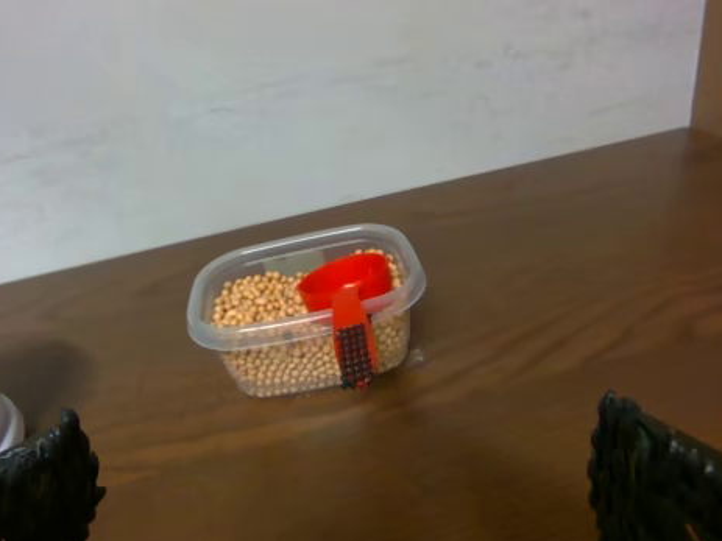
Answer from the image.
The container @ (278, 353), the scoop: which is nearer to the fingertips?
The container
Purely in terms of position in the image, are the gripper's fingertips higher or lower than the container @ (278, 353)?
Lower
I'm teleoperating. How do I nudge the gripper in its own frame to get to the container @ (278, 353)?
Left: 35 mm, down: 107 mm, forward: 203 mm
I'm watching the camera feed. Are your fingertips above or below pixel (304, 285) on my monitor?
Below
